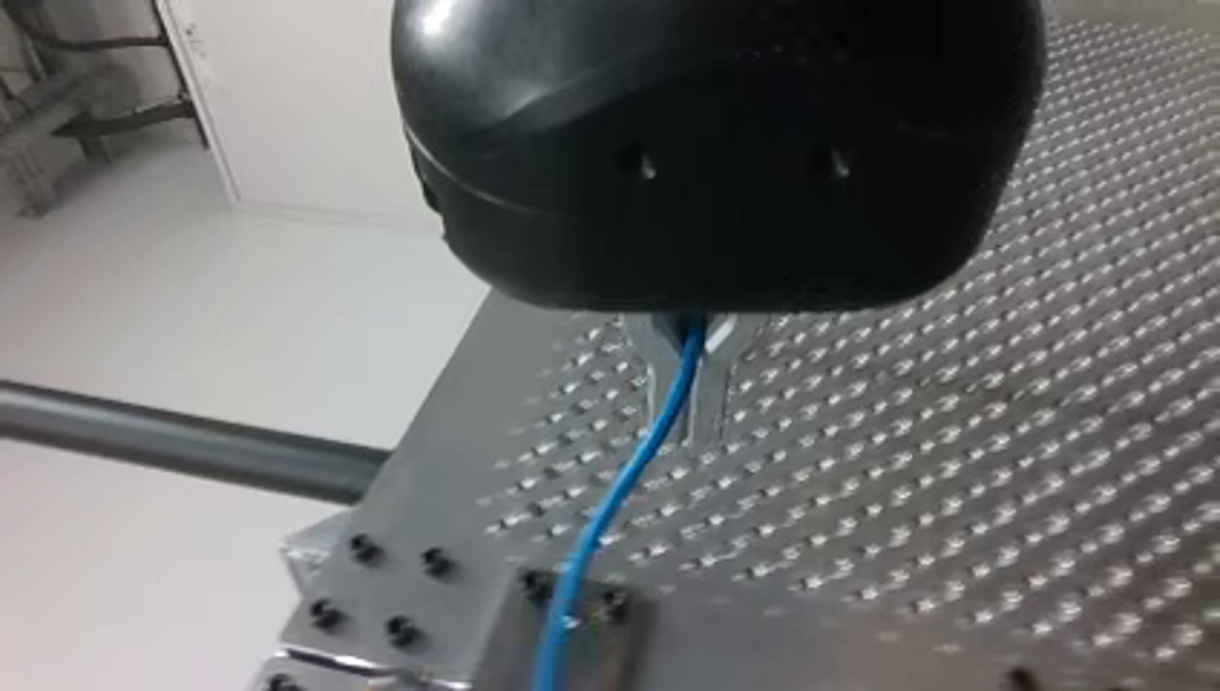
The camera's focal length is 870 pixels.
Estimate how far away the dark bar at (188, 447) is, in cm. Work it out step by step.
Actual size ≈ 2.7 cm
Edges: (184, 472), (194, 418)
Size in the image = √((194 - 184)² + (472 - 418)²) = 55 px
Distance from the camera = focal length × actual size / size in the image = 870 × 2.7 / 55 = 42.7 cm
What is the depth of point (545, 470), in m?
0.37
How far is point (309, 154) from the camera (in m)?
1.72
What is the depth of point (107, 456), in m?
0.44
